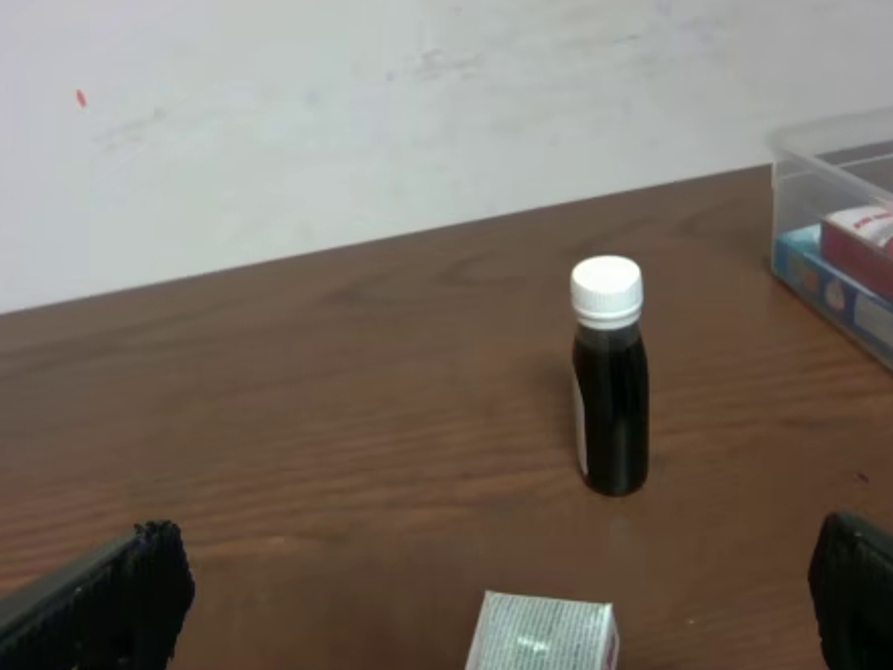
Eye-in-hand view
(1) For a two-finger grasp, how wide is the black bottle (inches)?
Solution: 1.2 inches, roughly.
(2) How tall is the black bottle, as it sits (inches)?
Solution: I'd say 4.5 inches.
